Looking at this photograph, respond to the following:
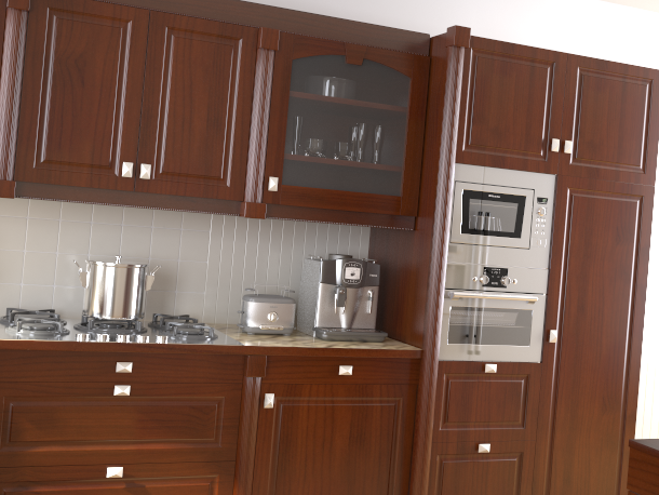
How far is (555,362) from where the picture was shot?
3.87 m

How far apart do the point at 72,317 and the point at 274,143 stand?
41.0 inches

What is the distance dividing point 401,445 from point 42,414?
1.30 metres

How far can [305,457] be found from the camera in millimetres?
3486

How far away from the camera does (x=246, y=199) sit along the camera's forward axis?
346 centimetres

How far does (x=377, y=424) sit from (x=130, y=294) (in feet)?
3.35

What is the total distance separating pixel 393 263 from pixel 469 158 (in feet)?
1.82

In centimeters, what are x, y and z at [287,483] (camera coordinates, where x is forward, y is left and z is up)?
(347, 15, -84)

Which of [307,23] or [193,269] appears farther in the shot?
[193,269]

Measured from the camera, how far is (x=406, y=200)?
3.70 metres

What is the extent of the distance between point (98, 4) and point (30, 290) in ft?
3.67

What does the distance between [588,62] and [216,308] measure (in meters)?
1.82

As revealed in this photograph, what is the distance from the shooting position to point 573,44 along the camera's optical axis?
4.49 metres

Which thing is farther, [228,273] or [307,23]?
[228,273]

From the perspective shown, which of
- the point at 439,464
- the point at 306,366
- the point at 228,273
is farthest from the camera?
the point at 228,273

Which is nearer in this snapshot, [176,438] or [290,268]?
[176,438]

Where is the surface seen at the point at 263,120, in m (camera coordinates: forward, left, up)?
(3.45, 0.24, 0.46)

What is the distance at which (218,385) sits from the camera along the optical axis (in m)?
3.35

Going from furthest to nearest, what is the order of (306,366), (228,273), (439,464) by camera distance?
1. (228,273)
2. (439,464)
3. (306,366)

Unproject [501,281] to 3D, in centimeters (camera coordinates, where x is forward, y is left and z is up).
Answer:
(375, -68, -13)

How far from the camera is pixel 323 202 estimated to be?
11.7 ft

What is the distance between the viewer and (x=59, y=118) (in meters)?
3.23

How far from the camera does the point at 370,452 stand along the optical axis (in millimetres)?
3577
